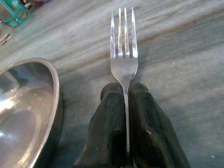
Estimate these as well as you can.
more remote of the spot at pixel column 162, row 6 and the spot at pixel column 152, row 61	the spot at pixel column 162, row 6
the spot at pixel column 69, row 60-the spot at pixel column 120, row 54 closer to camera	the spot at pixel column 120, row 54
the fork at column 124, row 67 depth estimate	12.5 centimetres
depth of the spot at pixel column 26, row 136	12.0 centimetres
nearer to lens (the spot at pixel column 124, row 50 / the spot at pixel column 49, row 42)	the spot at pixel column 124, row 50
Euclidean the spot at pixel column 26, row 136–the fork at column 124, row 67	10.2 centimetres
